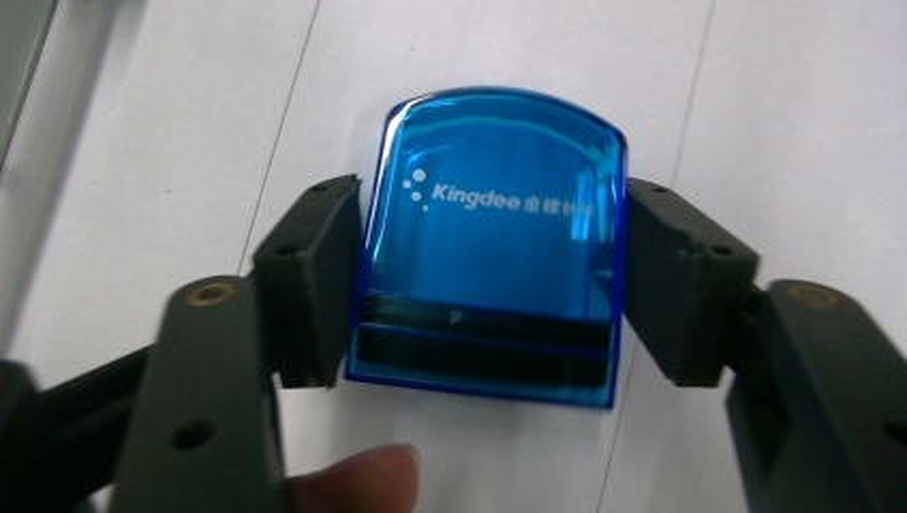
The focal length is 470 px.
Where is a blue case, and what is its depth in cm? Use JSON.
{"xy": [488, 287], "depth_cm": 8.7}
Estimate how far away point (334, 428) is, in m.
0.105
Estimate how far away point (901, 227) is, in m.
0.109
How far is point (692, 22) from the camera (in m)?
0.113
